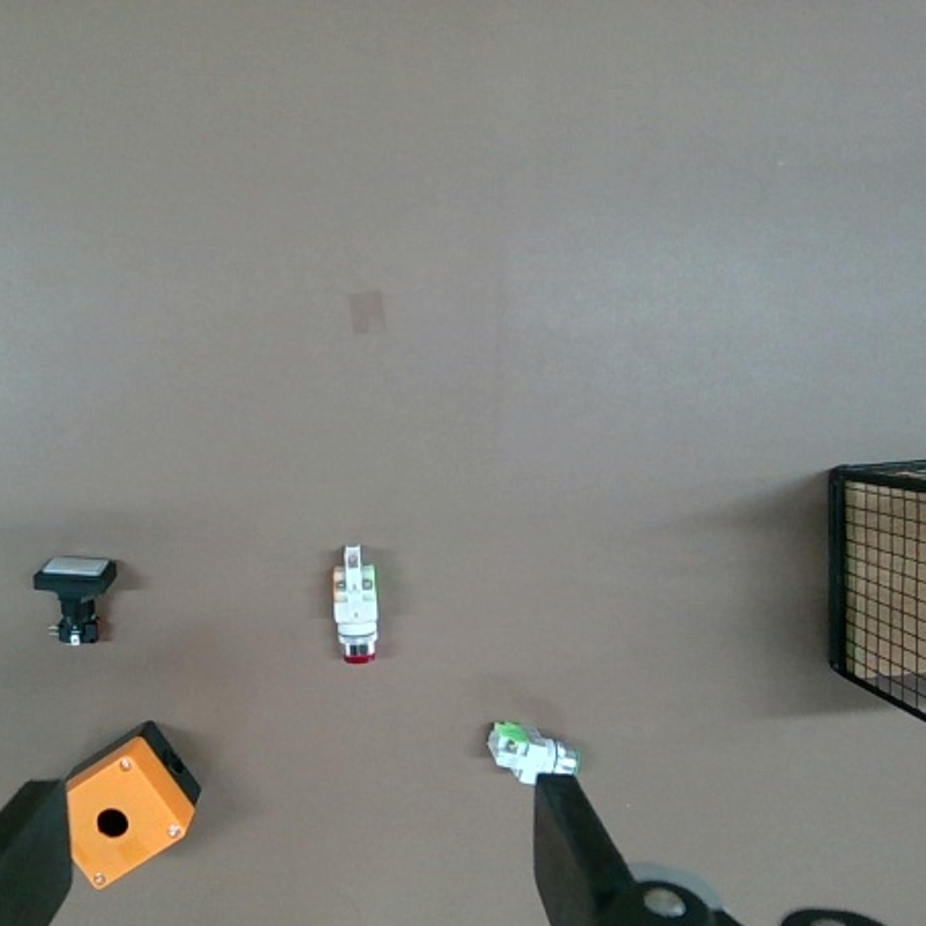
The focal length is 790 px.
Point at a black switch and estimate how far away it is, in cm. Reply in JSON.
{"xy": [76, 597], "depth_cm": 55.6}
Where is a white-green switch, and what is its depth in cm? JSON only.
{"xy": [534, 756], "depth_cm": 56.7}
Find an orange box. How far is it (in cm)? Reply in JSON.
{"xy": [127, 806], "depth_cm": 54.1}
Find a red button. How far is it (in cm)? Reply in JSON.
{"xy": [355, 605], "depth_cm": 55.2}
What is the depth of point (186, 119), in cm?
54.6
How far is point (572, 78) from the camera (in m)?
0.545
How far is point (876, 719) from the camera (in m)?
0.603
